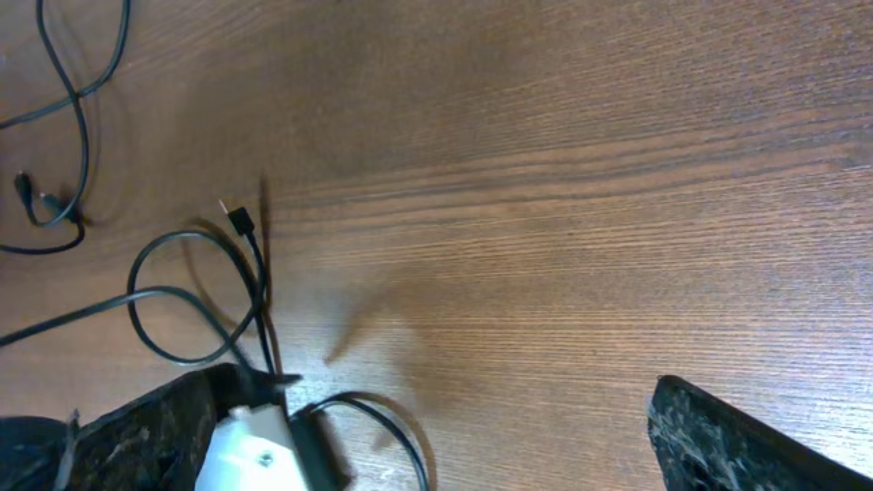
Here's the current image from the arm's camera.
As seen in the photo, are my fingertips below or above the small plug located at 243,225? below
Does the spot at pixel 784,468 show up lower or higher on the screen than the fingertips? lower
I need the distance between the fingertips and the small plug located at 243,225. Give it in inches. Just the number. 12.1
